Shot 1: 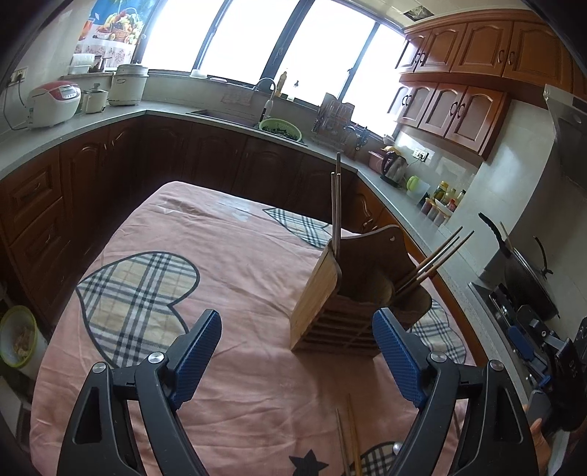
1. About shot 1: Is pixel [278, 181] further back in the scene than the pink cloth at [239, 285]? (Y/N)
Y.
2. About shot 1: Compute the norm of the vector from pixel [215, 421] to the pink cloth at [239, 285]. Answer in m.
0.23
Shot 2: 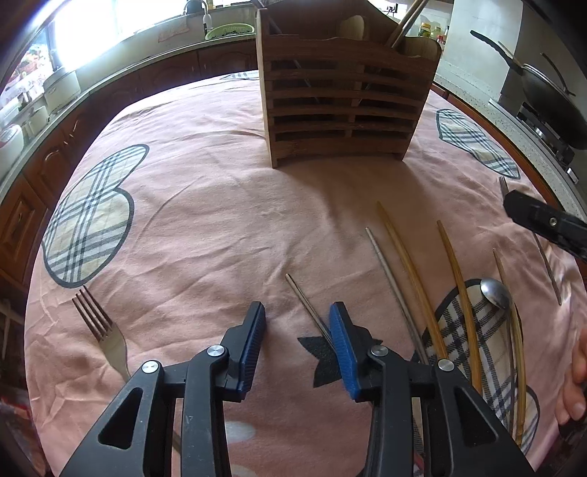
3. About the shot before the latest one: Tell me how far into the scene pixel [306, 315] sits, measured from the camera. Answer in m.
0.30
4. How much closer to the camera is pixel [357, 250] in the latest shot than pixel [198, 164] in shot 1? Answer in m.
1.21
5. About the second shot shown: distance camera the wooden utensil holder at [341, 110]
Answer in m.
0.17
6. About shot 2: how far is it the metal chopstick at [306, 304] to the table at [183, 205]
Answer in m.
0.14
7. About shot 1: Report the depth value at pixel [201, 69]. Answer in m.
1.65
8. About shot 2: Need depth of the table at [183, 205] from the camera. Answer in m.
0.19
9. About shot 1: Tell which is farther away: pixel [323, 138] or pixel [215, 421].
pixel [323, 138]
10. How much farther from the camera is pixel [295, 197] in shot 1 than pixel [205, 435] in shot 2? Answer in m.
1.59
